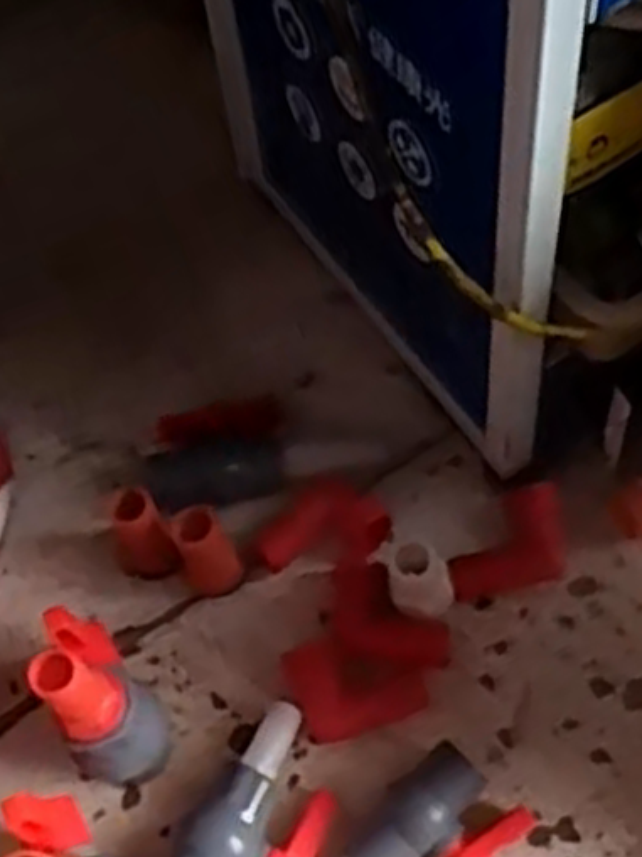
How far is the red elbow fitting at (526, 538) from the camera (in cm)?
71.4
